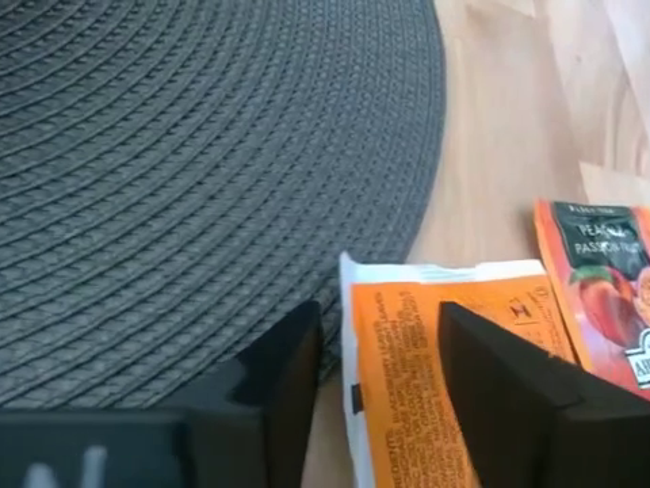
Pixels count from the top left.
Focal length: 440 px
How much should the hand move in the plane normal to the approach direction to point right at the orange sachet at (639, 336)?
3.5 in to the right / 0.8 in down.
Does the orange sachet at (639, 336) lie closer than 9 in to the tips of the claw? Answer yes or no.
Yes.
